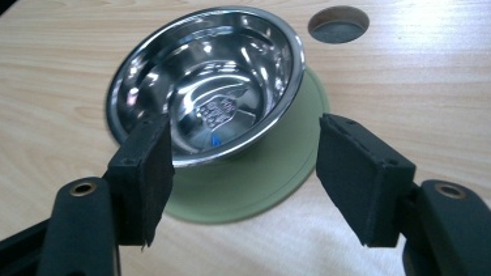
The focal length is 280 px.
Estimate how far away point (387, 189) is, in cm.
6.8
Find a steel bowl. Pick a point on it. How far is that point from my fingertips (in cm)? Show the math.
Where the fingertips would meet: pixel (242, 135), depth ~ 11.2 cm
Steel bowl: pixel (212, 72), depth ~ 24.1 cm
Ahead = object depth - fingertip depth = 24.1 - 11.2 = 12.9 cm
Right of the fingertips ~ -1.6 cm
Down from the fingertips ~ -4.6 cm
Distance = sqrt(ahead**2 + right**2 + down**2) = sqrt(12.9**2 + (-1.6)**2 + (-4.6)**2) = 13.8 cm
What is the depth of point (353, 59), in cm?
22.1
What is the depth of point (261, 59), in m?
0.219
